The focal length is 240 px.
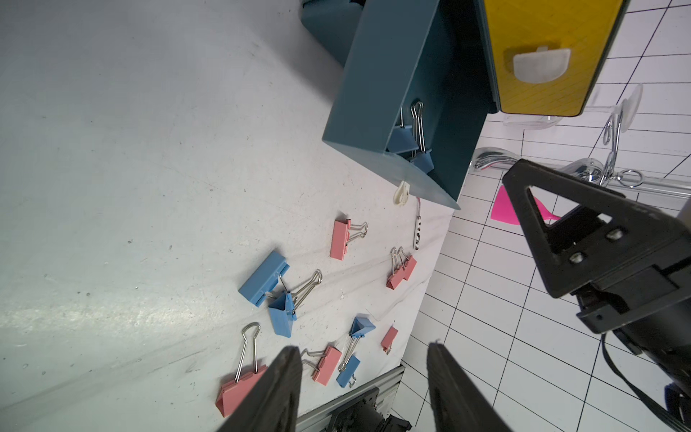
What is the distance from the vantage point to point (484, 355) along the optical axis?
2.369 feet

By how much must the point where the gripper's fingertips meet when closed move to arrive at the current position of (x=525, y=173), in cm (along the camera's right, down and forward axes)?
(11.2, -7.8, 6.8)

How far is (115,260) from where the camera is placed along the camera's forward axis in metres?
0.164

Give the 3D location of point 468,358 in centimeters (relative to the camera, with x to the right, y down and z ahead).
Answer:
(33.9, 40.3, 74.1)

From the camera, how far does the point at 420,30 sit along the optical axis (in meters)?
0.144

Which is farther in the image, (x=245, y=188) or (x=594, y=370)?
(x=594, y=370)

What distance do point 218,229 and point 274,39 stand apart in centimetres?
16.2

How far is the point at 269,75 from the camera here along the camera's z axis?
0.214 meters

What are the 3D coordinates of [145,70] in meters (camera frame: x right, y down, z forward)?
(-0.133, -0.086, 0.152)

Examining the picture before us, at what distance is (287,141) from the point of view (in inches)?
9.69

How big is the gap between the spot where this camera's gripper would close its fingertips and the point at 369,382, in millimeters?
603

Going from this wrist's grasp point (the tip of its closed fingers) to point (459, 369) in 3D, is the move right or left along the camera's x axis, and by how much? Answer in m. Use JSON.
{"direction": "right", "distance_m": 0.033}

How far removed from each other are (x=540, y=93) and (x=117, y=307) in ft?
1.259

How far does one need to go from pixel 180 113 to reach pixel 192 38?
4.8 centimetres

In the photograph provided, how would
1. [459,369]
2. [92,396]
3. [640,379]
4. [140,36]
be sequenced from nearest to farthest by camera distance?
1. [459,369]
2. [140,36]
3. [92,396]
4. [640,379]

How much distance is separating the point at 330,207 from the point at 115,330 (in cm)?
22.2

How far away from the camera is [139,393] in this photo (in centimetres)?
19.5

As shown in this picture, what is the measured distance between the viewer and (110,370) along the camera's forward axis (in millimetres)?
176

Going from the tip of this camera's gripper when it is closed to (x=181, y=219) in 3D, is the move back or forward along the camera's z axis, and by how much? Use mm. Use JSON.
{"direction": "forward", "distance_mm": 93}

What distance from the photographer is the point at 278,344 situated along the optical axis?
0.311 metres

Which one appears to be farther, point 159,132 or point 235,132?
point 235,132

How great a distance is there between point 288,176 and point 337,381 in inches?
15.52

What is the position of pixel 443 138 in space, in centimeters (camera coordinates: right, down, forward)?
(11.1, -9.5, 31.4)

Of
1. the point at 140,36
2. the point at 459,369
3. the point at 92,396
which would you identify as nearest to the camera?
the point at 459,369

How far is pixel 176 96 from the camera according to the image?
0.549 ft

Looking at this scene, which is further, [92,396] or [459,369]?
[92,396]

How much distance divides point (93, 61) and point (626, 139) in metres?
0.881
